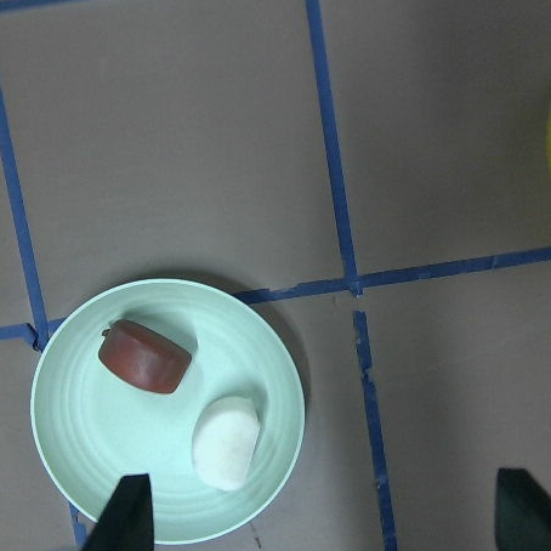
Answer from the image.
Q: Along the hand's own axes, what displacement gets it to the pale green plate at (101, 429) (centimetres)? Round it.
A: left: 15, down: 8 and forward: 26
